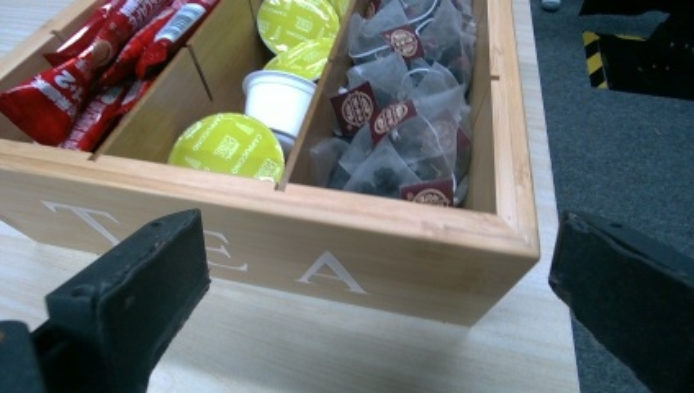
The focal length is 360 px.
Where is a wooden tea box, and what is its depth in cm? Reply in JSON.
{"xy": [423, 261], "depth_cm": 11.6}
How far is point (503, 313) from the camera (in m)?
0.163
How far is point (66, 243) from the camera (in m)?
0.179
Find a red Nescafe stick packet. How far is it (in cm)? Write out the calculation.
Location: (174, 33)
Endpoints: (164, 26), (183, 43)
Apparent size = √((183 - 164)² + (43 - 26)²) = 25 px
Real size ≈ 1.2 cm
Distance = focal length · real size / apparent size = 360 · 1.2 / 25 = 17.3 cm
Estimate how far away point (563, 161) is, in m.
1.076
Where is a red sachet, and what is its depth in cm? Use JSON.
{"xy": [41, 103], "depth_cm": 15.0}
